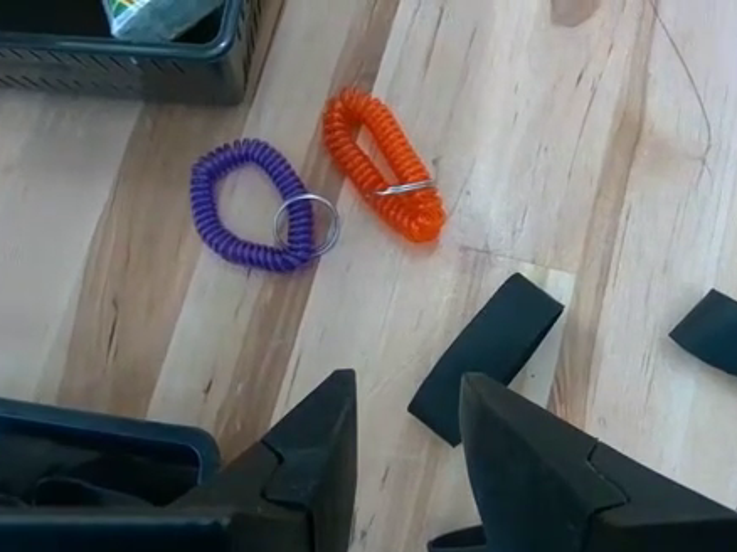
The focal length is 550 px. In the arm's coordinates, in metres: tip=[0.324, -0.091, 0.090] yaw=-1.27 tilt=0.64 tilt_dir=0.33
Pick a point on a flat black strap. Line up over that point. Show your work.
Flat black strap: pixel (488, 357)
Spot straight below the gripper: (391, 429)
Error right in the picture ~ 0.031 m
Error up in the picture ~ 0.022 m
Picture right, in the arm's axes = (cos(yaw), sin(yaw)) = (cos(-1.27), sin(-1.27)) = (0.296, -0.955)
Picture up, in the arm's axes = (-sin(yaw), cos(yaw)) = (0.955, 0.296)
Move = error right * picture right + error up * picture up = 0.031 * (0.296, -0.955) + 0.022 * (0.955, 0.296) = (0.030, -0.023) m
New position = tip + move = (0.324, -0.091) + (0.030, -0.023) = (0.354, -0.114) m
Length of the move = sqrt(0.030**2 + (-0.023)**2) = 0.038 m
Lined up before moving (within 0.02 m)? 0.038 >= 0.02, so no
